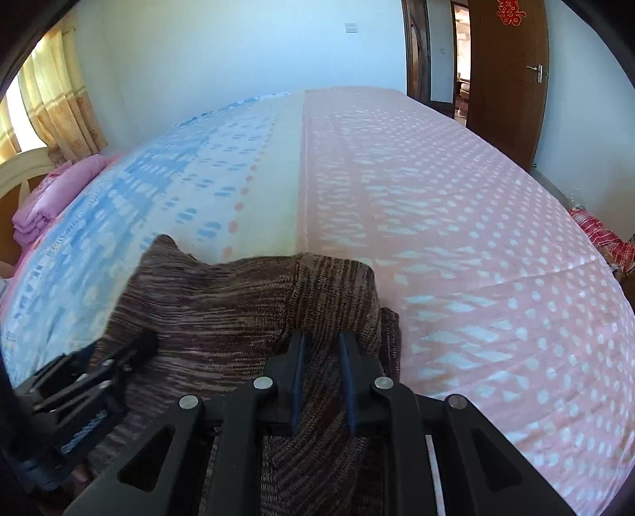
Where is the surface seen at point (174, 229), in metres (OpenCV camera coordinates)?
(-0.167, -0.050, 0.239)

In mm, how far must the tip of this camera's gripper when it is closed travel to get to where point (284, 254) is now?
88

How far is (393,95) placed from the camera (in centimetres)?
63.6

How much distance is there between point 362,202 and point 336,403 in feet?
0.600

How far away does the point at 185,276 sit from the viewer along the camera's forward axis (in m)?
0.148

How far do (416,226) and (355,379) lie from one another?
6.23 inches

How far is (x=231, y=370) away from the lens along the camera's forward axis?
108 mm

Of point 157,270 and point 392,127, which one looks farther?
point 392,127

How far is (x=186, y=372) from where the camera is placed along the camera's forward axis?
4.35 inches

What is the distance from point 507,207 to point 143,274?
350 mm

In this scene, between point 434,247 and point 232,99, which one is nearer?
point 434,247

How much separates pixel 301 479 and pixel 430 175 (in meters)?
0.299

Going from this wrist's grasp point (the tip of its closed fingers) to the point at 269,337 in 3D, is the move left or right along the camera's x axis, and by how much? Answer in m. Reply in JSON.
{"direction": "left", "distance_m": 0.025}

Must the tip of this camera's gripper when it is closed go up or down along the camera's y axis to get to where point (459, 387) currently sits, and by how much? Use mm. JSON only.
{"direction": "down", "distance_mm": 27}

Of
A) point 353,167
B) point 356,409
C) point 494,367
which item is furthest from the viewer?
point 353,167

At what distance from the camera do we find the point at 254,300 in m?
0.120

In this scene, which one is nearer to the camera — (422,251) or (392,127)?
(422,251)

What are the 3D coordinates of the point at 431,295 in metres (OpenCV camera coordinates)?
(0.074, 0.015, 0.151)

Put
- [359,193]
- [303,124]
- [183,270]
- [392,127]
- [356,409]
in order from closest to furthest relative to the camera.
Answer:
[356,409]
[183,270]
[359,193]
[392,127]
[303,124]

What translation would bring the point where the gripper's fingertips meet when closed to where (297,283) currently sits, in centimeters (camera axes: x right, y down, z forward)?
(-1.2, -3.2, -1.3)

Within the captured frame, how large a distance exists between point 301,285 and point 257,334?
0.032 m

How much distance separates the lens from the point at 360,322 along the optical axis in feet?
0.363

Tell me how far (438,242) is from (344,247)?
0.254 ft

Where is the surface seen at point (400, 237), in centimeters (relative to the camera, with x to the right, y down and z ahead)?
(6.4, -2.9, 18.8)

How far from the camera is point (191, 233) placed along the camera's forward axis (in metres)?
0.229

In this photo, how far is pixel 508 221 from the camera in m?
0.188

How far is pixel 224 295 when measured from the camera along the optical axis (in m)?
0.130
